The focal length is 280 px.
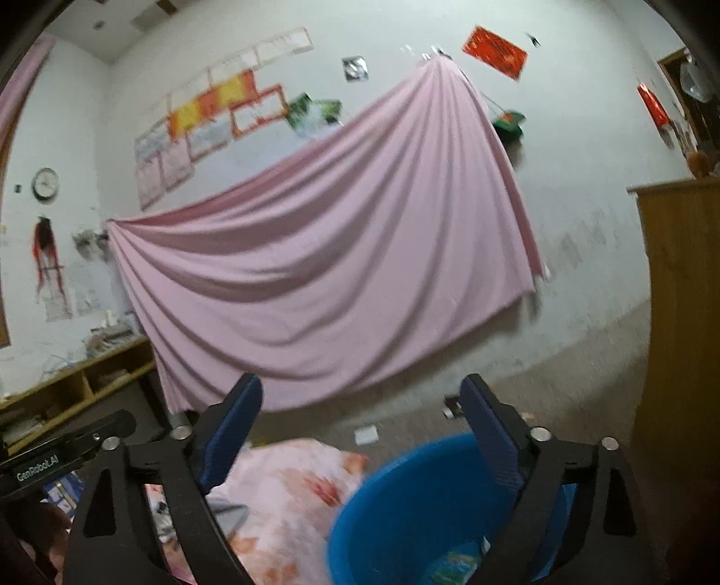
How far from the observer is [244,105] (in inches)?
38.74

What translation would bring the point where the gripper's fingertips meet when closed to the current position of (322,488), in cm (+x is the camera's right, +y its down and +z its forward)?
(-4.5, 20.2, 16.0)

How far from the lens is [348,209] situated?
38.88 inches

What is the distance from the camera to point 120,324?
100.4 centimetres

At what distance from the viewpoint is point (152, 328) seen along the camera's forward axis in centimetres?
102.5

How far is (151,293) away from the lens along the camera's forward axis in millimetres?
1025

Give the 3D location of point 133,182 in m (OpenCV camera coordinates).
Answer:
(-1.243, -0.650, 1.059)

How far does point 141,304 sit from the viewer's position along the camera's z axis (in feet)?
3.339

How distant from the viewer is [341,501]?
0.286 meters

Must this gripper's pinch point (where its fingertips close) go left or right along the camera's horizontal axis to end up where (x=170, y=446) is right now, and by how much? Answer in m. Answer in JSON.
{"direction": "left", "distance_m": 0.057}

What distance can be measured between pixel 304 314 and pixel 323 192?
0.471m

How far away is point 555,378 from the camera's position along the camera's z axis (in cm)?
92.1

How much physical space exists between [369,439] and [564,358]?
0.969 metres

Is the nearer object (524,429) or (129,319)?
(524,429)

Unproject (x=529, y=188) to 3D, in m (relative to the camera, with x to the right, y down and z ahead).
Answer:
(0.755, -0.487, 0.967)

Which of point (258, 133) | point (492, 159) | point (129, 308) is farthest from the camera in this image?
point (129, 308)

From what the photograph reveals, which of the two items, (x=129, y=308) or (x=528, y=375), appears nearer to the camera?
(x=528, y=375)

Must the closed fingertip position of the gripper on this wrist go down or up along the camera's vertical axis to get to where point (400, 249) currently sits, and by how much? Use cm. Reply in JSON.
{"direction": "up", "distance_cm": 22.3}

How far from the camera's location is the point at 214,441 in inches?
2.66

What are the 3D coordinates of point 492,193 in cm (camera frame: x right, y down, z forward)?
(51.7, -40.6, 91.6)

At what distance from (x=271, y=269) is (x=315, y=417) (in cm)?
68.7

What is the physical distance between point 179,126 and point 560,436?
211.5 centimetres

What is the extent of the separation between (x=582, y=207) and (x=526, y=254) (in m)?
0.509

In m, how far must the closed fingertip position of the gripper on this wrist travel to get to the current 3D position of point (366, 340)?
0.904

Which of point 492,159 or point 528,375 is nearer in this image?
point 492,159

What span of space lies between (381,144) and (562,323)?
113.8 cm

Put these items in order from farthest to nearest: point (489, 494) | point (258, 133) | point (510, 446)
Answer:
point (258, 133)
point (489, 494)
point (510, 446)
